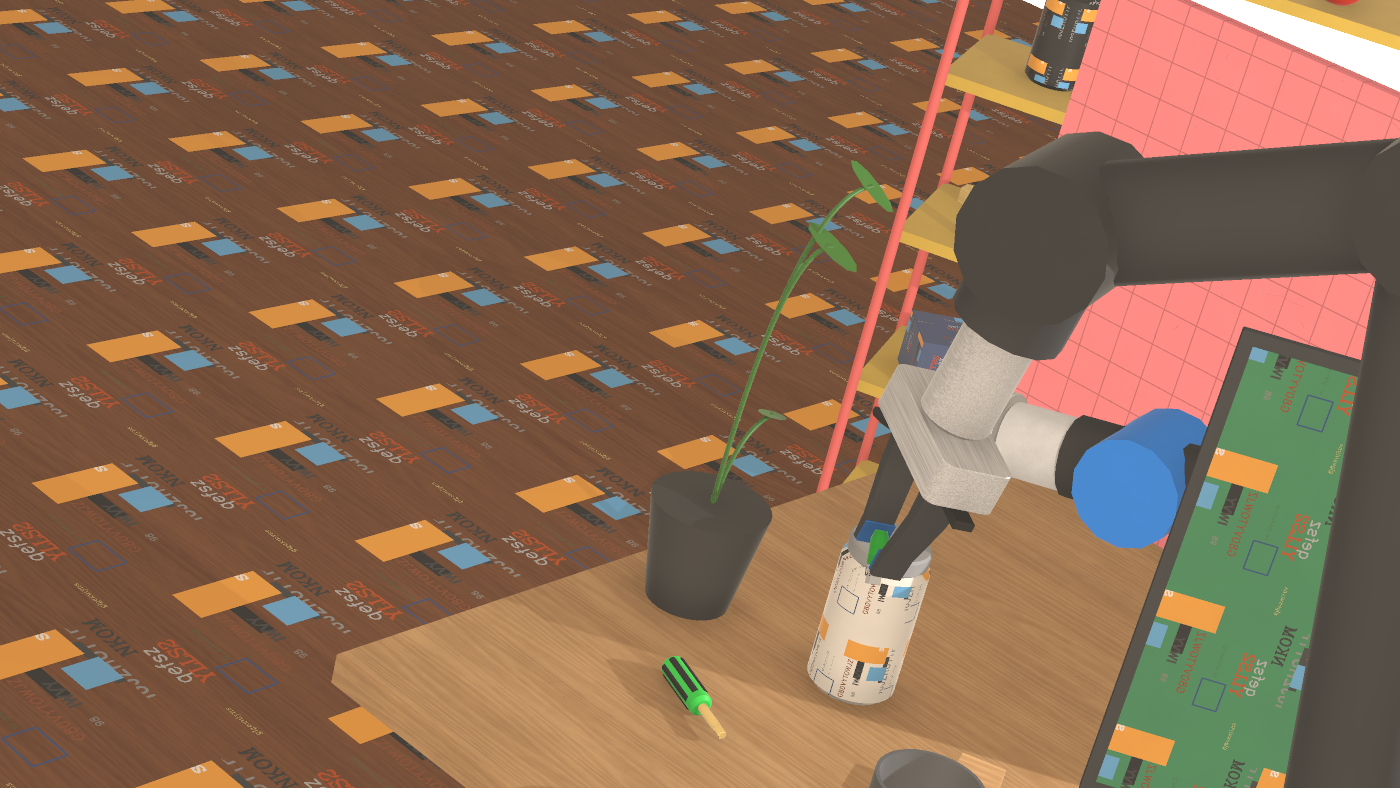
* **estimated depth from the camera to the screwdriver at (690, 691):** 2.01 m
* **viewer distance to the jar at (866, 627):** 2.05 m
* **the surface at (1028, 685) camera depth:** 2.18 m
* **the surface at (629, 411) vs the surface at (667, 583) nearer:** the surface at (667, 583)
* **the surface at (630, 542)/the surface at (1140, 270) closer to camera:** the surface at (1140, 270)
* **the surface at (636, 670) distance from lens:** 2.05 m
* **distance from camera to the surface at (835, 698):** 2.08 m
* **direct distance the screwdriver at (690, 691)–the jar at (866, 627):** 0.15 m
